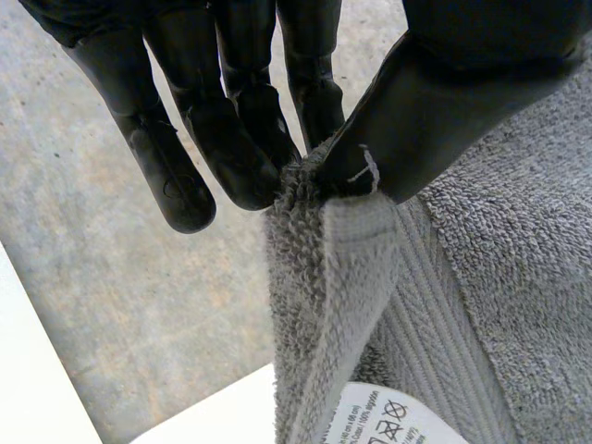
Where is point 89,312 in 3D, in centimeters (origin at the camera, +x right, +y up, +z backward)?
(-33.7, -14.1, -58.5)

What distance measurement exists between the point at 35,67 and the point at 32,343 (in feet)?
1.41

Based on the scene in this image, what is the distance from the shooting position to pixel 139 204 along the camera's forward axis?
0.61m

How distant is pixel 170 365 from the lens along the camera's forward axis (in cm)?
61.1

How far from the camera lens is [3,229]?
0.56 m

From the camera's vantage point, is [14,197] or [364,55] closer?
[14,197]

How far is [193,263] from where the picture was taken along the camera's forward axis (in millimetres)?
626

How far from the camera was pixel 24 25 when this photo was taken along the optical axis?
573mm

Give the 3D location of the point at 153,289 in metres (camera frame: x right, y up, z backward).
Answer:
(-0.242, -0.109, -0.609)

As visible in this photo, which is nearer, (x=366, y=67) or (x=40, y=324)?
(x=40, y=324)

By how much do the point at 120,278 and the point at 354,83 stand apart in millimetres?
558

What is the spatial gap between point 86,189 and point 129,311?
0.21m

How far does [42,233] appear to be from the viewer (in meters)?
0.57

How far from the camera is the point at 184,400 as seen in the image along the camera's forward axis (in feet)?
2.02

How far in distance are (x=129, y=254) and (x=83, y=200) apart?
0.377ft

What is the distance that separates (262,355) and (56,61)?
0.60m

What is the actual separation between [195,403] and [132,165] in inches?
16.52

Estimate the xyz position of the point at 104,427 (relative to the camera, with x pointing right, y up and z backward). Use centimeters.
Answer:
(-31.2, -33.0, -58.4)

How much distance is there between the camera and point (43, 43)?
579 mm

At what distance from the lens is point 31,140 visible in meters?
0.57

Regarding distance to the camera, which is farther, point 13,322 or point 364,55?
point 364,55
